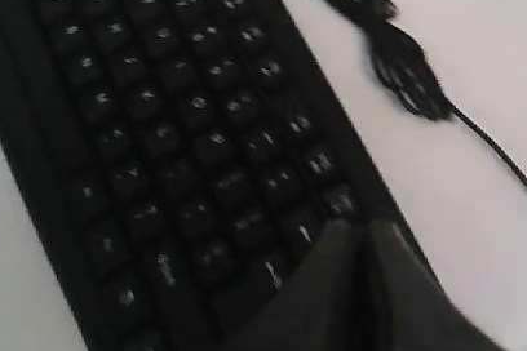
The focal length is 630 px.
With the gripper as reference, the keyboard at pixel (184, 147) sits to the left.
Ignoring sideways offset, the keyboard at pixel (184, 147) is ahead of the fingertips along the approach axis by 6.1 in.
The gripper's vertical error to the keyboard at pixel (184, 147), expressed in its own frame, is 1.3 in down.
